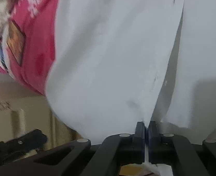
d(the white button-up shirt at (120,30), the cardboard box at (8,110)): 69 cm
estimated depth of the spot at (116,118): 18 cm
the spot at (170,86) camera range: 13 cm
